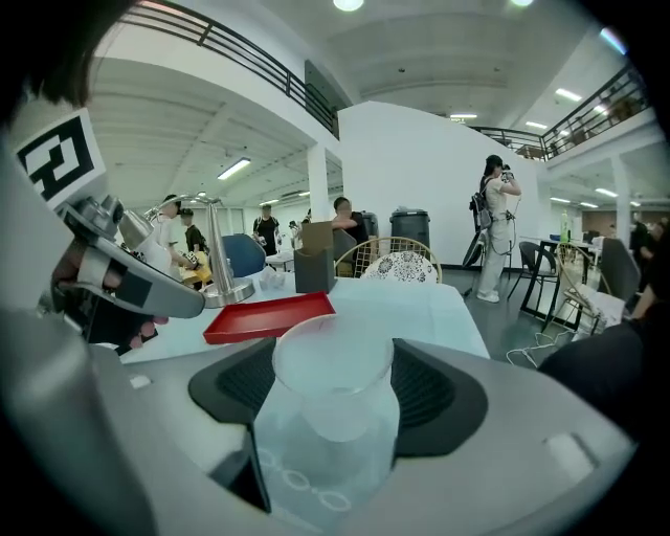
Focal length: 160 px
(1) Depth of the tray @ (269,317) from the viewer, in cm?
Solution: 25.0 cm
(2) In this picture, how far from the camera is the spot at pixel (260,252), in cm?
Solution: 120.6 cm
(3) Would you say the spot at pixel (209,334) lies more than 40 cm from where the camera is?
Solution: no
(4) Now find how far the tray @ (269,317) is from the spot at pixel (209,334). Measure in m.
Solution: 0.097 m
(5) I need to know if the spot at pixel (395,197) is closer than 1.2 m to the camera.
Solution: no
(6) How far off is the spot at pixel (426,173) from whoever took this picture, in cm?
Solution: 233.0 cm
